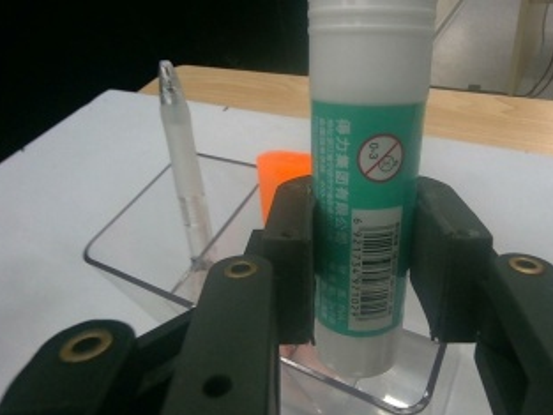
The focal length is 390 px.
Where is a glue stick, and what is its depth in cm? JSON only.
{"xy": [366, 133], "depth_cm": 8.3}
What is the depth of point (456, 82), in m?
1.62
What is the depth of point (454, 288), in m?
0.08
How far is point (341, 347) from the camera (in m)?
0.10
